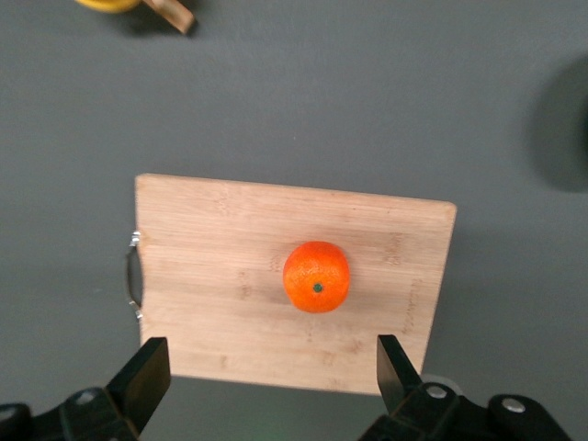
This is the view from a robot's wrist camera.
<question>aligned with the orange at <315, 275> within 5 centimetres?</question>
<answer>Yes</answer>
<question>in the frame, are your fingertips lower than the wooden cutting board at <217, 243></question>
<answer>Yes</answer>
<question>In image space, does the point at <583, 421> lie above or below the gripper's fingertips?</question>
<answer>Below</answer>
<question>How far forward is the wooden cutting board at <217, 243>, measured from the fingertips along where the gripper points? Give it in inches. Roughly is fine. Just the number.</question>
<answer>9</answer>
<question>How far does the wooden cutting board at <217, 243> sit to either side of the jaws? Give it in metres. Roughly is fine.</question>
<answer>left: 0.07</answer>
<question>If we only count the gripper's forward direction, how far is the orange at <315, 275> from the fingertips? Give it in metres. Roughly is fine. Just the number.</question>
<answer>0.16</answer>
